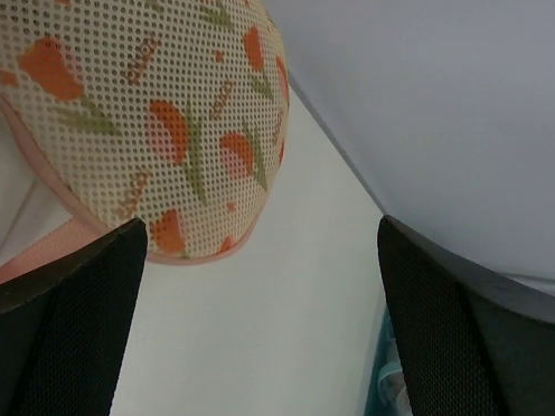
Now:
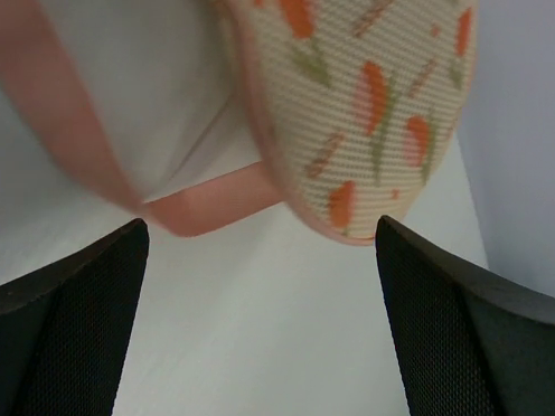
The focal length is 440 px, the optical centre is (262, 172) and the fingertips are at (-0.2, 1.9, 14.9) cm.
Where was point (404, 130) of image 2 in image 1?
[219, 149]
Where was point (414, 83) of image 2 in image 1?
[214, 106]
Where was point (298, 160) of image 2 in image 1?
[105, 207]
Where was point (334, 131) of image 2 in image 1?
[137, 171]
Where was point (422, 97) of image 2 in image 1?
[229, 116]
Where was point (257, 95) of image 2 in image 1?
[40, 161]
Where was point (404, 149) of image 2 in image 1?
[225, 165]
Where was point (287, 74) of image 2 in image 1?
[63, 135]
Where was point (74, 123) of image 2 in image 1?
out of view
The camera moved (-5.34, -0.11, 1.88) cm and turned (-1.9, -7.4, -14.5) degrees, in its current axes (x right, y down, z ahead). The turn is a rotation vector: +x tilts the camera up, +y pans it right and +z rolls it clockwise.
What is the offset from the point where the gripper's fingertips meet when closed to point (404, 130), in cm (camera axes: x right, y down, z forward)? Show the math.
In image 1: (219, 149)
Lens distortion: small
Without the rotation = (219, 149) rotated by (1.9, 7.4, 14.5) degrees = (284, 132)
Disparity in x = 284 - 404 = -120 px
Pixels from centre = 284 - 262 = 22 px
Depth = (focal length * move right - pixels from centre * move ahead) / disparity = (440 * (-5.34) - 22 * 1.88) / (-120) = (-2349.6 - 41.36) / (-120) = -2390.96 / (-120) = 19.9 cm
Right of the camera = (x - centre x) * depth / focal length = (404 - 262) * 19.9 / 440 = 6.4 cm
Down from the camera = (y - centre y) * depth / focal length = (130 - 172) * 19.9 / 440 = -1.9 cm
From the fingertips = (right, down, depth) - fingertips = (6.4, -1.9, 19.9) - (-0.2, 1.9, 14.9) = (6.6, -3.8, 5.0) cm
Between the fingers? no
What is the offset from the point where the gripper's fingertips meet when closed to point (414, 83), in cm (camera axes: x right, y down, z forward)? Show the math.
In image 1: (214, 106)
Lens distortion: small
Without the rotation = (214, 106) rotated by (1.9, 7.4, 14.5) degrees = (290, 89)
Disparity in x = 290 - 414 = -124 px
Pixels from centre = 290 - 262 = 28 px
Depth = (focal length * move right - pixels from centre * move ahead) / disparity = (440 * (-5.34) - 28 * 1.88) / (-124) = (-2349.6 - 52.64) / (-124) = -2402.24 / (-124) = 19.4 cm
Right of the camera = (x - centre x) * depth / focal length = (414 - 262) * 19.4 / 440 = 6.7 cm
Down from the camera = (y - centre y) * depth / focal length = (83 - 172) * 19.4 / 440 = -3.9 cm
From the fingertips = (right, down, depth) - fingertips = (6.7, -3.9, 19.4) - (-0.2, 1.9, 14.9) = (6.9, -5.8, 4.5) cm
Between the fingers? no
